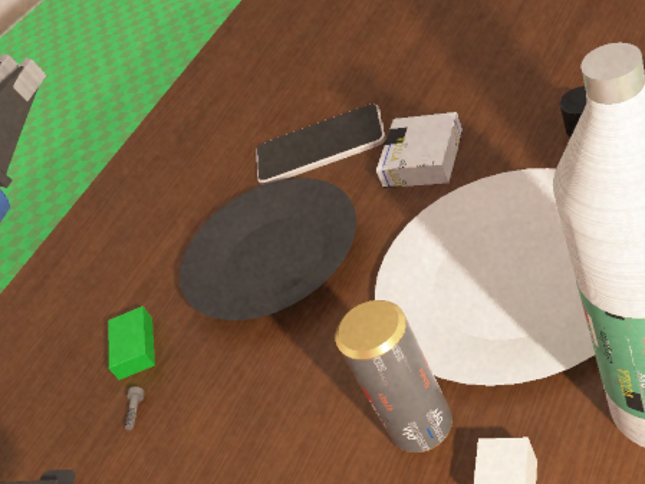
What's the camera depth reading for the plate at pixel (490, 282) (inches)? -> Estimated at 31.7 inches.
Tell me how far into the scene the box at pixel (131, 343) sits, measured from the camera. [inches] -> Around 35.3 inches.
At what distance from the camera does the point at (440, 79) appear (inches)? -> Roughly 41.3 inches from the viewpoint.
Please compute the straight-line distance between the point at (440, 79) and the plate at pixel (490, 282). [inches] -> They're about 13.0 inches apart.
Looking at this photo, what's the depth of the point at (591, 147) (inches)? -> About 19.1 inches from the camera.
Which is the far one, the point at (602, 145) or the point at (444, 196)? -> The point at (444, 196) is farther.
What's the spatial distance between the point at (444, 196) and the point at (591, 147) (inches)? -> The distance is about 15.9 inches.
